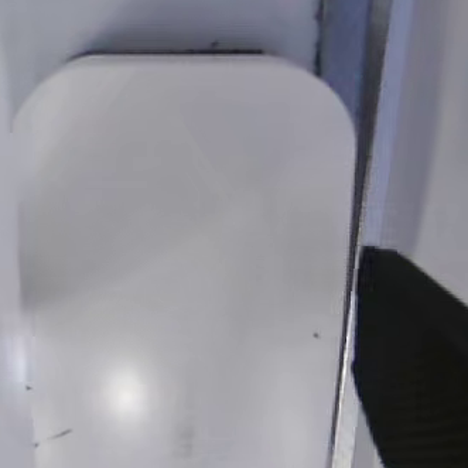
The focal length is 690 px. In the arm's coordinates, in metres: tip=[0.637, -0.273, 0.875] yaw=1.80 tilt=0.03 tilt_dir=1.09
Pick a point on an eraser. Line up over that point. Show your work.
Eraser: pixel (185, 151)
Where the gripper would land: (166, 269)
Offset right in the image ≈ 0.003 m
Offset up in the image ≈ 0.023 m
Image right, in the arm's axes = (cos(yaw), sin(yaw)) = (cos(1.80), sin(1.80)) = (-0.227, 0.974)
Image up, in the arm's axes = (-sin(yaw), cos(yaw)) = (-0.974, -0.227)
Move = offset right · image right + offset up · image up = 0.003 · (-0.227, 0.974) + 0.023 · (-0.974, -0.227) = (-0.023, -0.002) m
Target = tip + move = (0.637, -0.273) + (-0.023, -0.002) = (0.614, -0.275) m
Distance to move = √((-0.023)² + (-0.002)²) = 0.023 m
Lined up already (within 0.02 m)? 0.023 ≥ 0.02, so no
